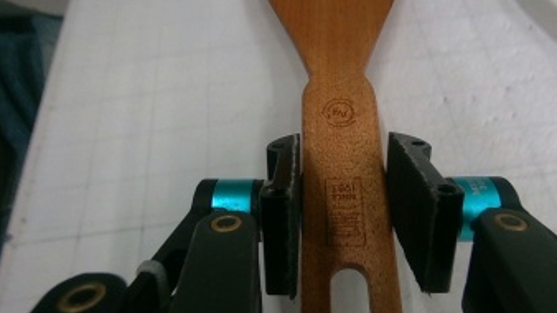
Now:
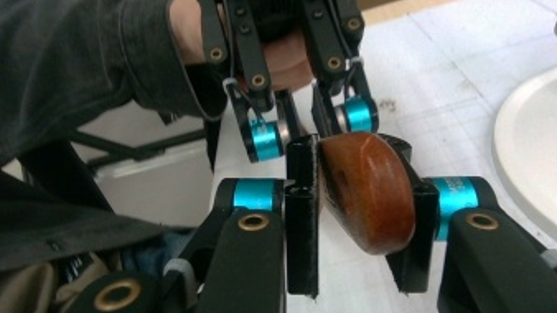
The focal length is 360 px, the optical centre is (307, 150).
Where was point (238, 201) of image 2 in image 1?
on the gripper
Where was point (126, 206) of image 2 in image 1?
hidden
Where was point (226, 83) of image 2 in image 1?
out of view
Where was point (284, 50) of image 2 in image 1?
out of view
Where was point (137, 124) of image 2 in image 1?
out of view
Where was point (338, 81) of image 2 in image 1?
moved
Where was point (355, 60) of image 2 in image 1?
out of view
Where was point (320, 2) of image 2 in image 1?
out of view
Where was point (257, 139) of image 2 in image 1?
out of view
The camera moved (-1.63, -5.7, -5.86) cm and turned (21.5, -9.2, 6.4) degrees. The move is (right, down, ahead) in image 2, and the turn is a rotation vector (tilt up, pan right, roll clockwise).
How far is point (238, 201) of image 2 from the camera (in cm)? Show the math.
Same point in image 1: it moves with the camera, so can't triangulate
Depth ≈ 7.9 cm
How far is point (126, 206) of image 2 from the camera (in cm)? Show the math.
Same point in image 1: hidden, so can't triangulate
Depth ≈ 140.4 cm
